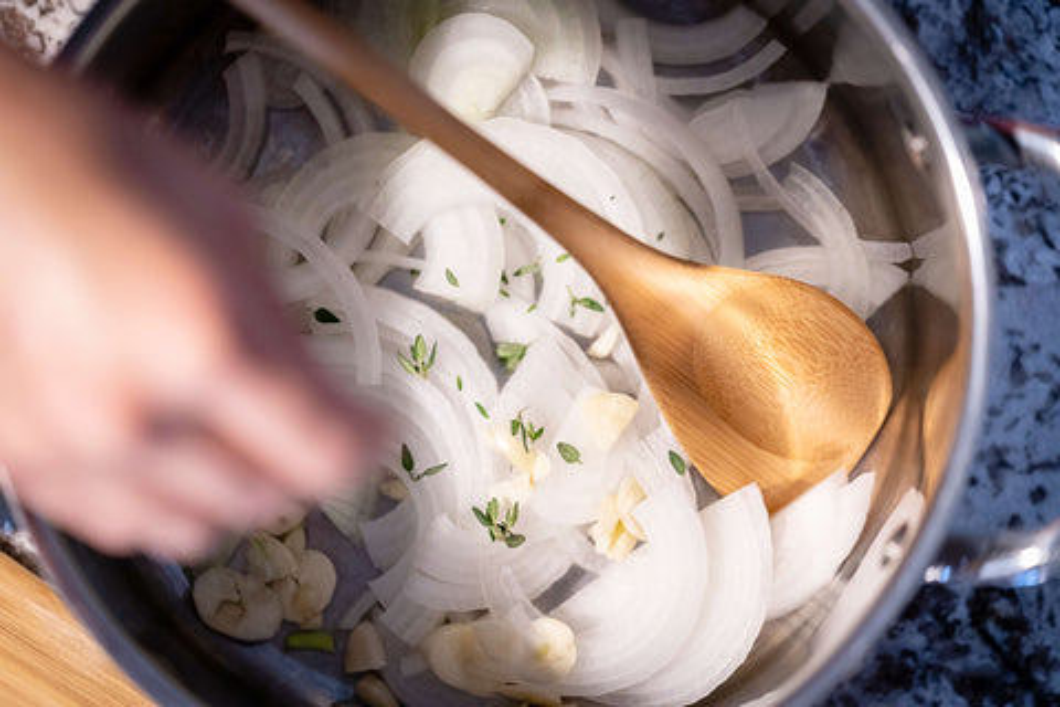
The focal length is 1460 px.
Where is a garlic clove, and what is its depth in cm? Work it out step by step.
Pixel: (237, 604)
Endpoints: (195, 584), (279, 626)
Apparent span = sqrt((279 - 195)^2 + (626 - 584)^2) = 94 px
Real span ≈ 2.6 cm
Depth = focal length * real span / apparent span = 1460 * 2.6 / 94 = 40.4 cm
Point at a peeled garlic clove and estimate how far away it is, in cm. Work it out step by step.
Pixel: (526, 648)
Endpoints: (475, 637), (577, 655)
Apparent span = sqrt((577 - 475)^2 + (655 - 637)^2) = 104 px
Real span ≈ 2.8 cm
Depth = focal length * real span / apparent span = 1460 * 2.8 / 104 = 39.3 cm
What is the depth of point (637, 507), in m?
0.406
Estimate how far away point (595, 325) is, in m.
0.426
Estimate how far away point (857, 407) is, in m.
0.397
